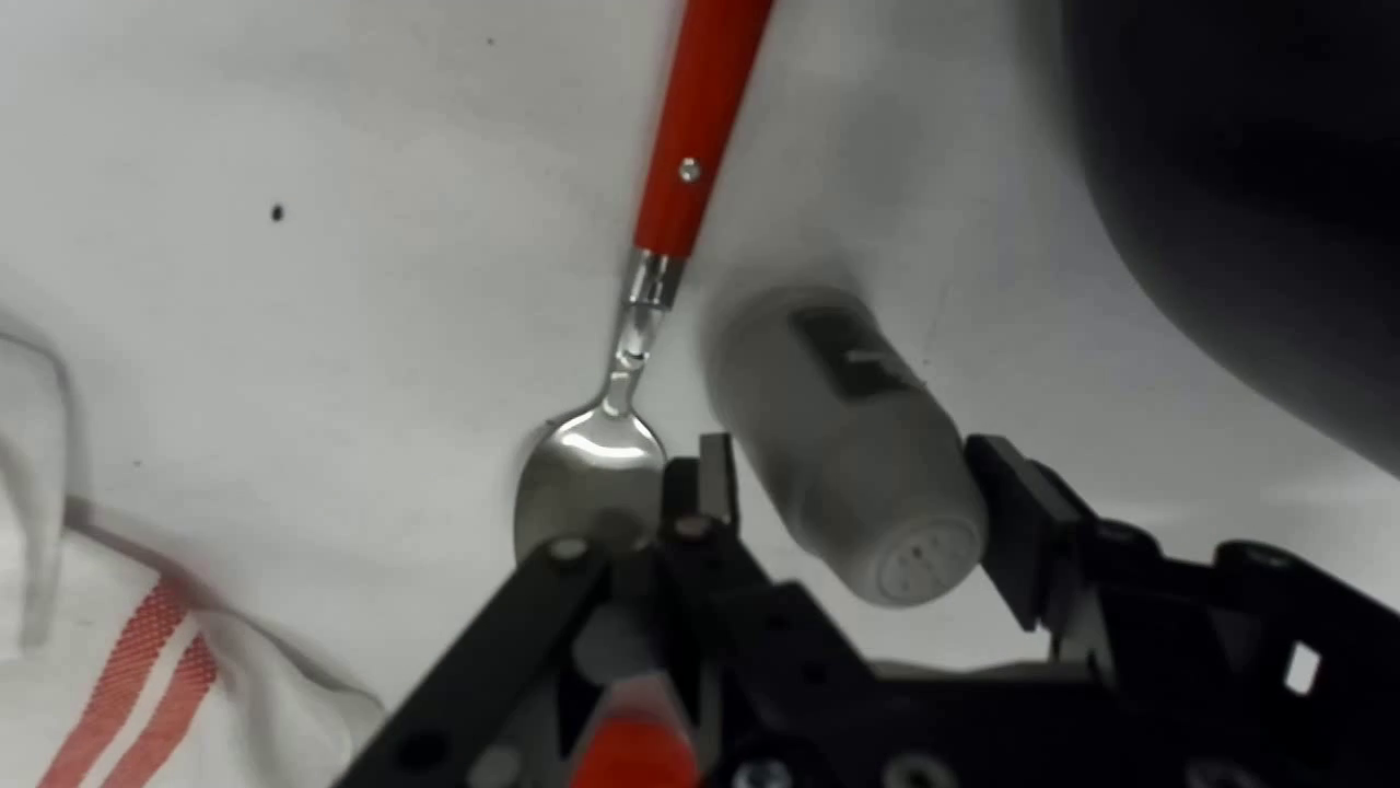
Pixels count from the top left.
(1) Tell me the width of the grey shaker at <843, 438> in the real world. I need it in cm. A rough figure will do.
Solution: 4 cm
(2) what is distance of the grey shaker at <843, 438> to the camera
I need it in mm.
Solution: 152 mm
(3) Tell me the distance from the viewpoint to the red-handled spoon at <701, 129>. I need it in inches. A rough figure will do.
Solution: 6 in
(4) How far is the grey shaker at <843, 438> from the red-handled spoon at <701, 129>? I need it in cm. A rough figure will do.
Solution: 7 cm
